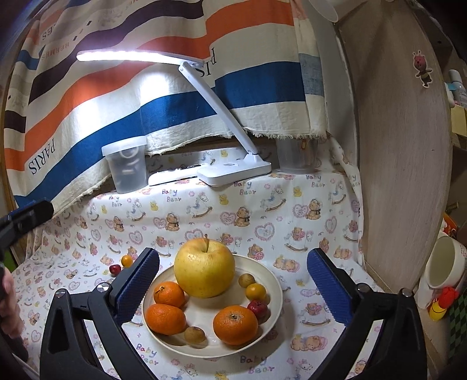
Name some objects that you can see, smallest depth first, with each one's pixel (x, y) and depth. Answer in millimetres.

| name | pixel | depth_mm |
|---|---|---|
| small yellow fruit | [192, 335] | 156 |
| small red fruit | [259, 308] | 188 |
| white plate | [200, 313] | 207 |
| yellow apple | [205, 267] | 210 |
| small yellow fruit | [255, 291] | 215 |
| small yellow fruit | [245, 280] | 244 |
| small red fruit | [114, 269] | 276 |
| clear plastic container | [125, 158] | 301 |
| small yellow fruit | [127, 260] | 301 |
| clear plastic container | [295, 156] | 312 |
| white desk lamp | [252, 165] | 324 |

